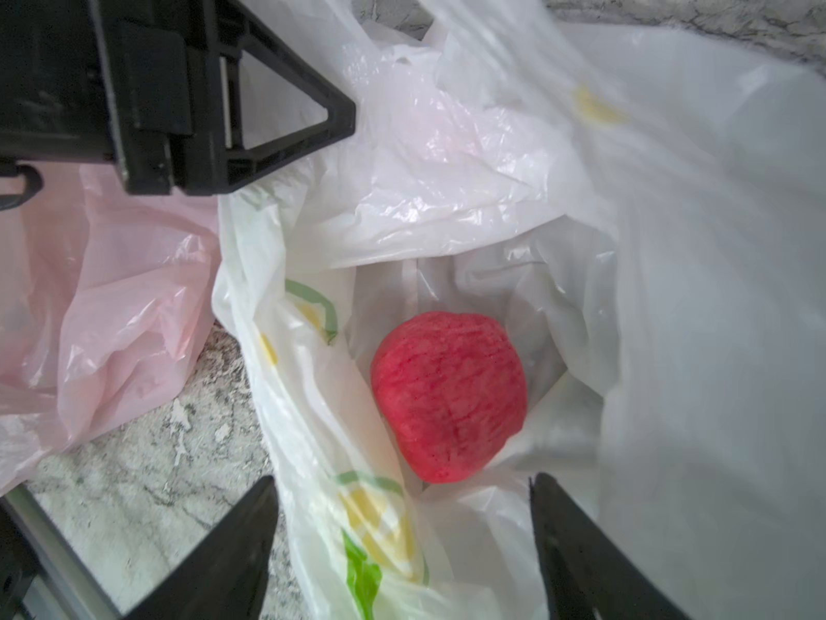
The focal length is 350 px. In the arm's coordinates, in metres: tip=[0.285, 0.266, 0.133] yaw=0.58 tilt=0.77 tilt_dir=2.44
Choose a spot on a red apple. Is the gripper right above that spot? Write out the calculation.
Red apple: at (450, 397)
Where the gripper would land: (443, 463)
Gap right in the image ≈ 0.005 m
Gap up in the image ≈ 0.026 m
Image right, in the arm's axes = (cos(yaw), sin(yaw)) = (cos(0.58), sin(0.58)) = (0.836, 0.548)
Image up, in the arm's axes = (-sin(yaw), cos(yaw)) = (-0.548, 0.836)
Move = gap right × image right + gap up × image up = 0.005 × (0.836, 0.548) + 0.026 × (-0.548, 0.836) = (-0.010, 0.024) m
New position = tip + move = (0.285, 0.266) + (-0.010, 0.024) = (0.275, 0.290) m
Length of the move = √((-0.010)² + 0.024²) = 0.026 m
Lined up (within 0.02 m)? 0.026 ≥ 0.02, so no
